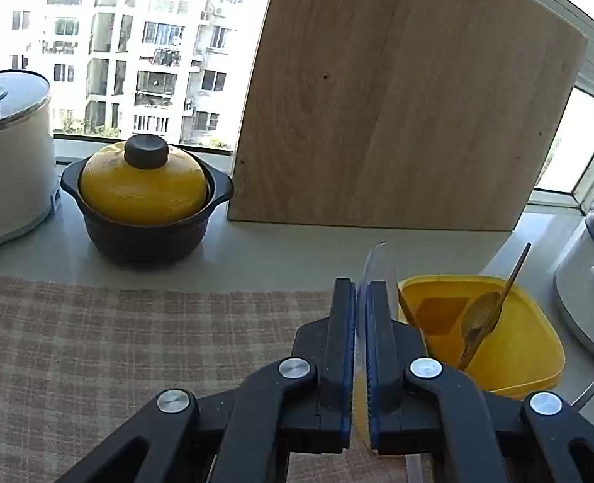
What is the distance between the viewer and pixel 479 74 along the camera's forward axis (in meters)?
0.48

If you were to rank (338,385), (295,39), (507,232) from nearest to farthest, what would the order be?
1. (338,385)
2. (295,39)
3. (507,232)

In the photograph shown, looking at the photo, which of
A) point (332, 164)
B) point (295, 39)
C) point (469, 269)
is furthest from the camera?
point (469, 269)

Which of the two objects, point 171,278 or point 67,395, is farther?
point 171,278

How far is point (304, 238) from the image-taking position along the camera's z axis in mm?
531

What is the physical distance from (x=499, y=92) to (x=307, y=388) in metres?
0.58

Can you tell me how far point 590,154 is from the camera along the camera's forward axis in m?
0.83

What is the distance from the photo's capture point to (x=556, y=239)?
0.72 m

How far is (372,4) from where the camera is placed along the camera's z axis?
0.39m

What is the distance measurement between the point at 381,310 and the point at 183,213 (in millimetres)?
324

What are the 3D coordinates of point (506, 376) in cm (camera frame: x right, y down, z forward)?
(18.4, 13.0, 30.3)

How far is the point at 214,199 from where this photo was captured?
0.41 metres

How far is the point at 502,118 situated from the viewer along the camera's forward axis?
0.53 metres

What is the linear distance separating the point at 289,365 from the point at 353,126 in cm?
44.2

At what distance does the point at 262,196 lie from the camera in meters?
0.51

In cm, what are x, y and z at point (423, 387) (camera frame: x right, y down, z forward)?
(2.5, 3.0, 7.2)

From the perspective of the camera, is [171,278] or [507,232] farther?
[507,232]

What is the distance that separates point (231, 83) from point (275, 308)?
336mm

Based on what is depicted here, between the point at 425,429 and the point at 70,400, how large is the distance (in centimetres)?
32.1

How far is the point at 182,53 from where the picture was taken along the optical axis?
49.2cm

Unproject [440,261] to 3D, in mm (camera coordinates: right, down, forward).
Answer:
(215, 33, 560)

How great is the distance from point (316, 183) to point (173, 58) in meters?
0.28

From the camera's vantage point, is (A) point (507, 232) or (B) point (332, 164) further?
(A) point (507, 232)
